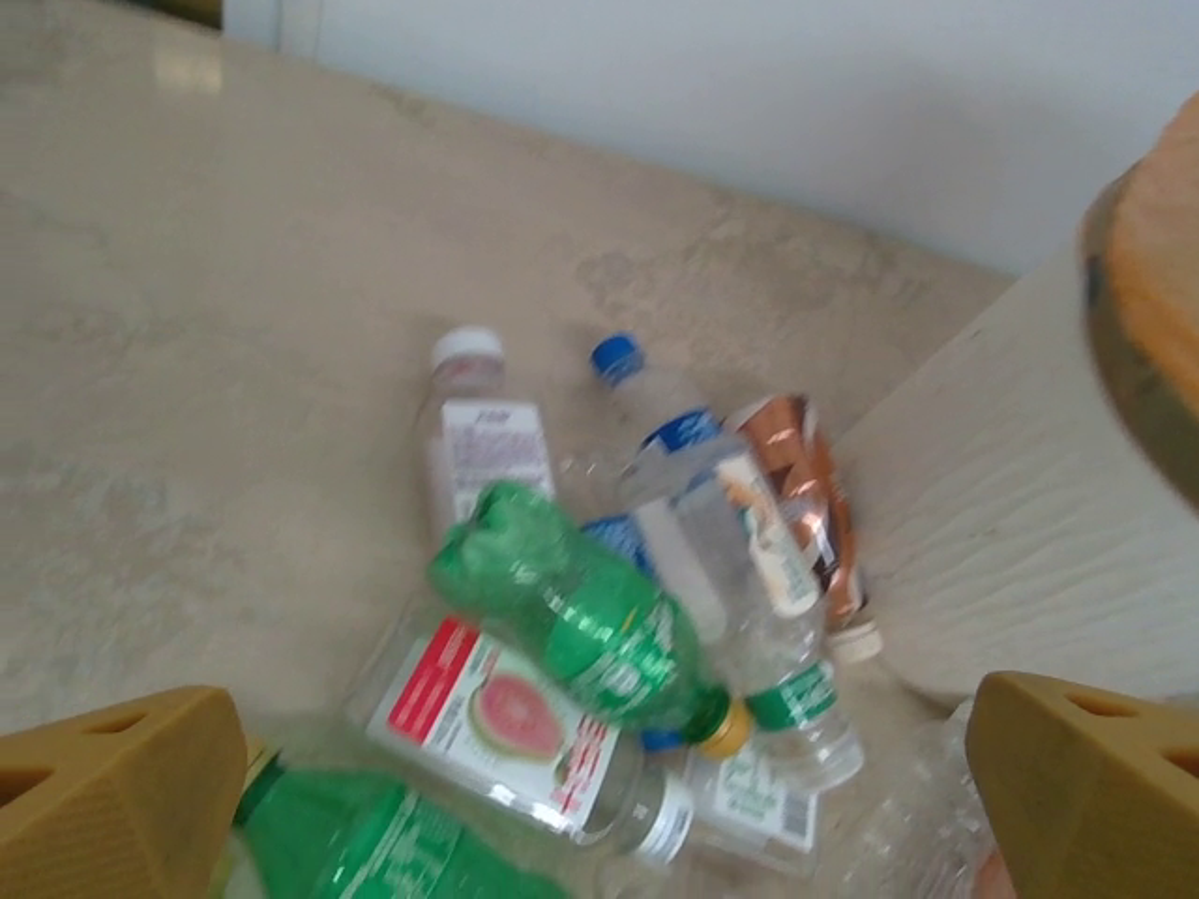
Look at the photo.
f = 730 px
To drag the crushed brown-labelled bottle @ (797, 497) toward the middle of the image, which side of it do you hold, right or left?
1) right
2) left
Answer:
2
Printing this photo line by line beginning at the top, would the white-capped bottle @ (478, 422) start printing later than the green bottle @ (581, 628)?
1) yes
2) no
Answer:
2
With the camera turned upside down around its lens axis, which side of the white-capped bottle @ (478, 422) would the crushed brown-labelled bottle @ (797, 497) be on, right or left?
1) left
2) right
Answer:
1
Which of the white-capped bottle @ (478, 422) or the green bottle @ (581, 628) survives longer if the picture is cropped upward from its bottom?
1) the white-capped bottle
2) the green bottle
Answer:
1
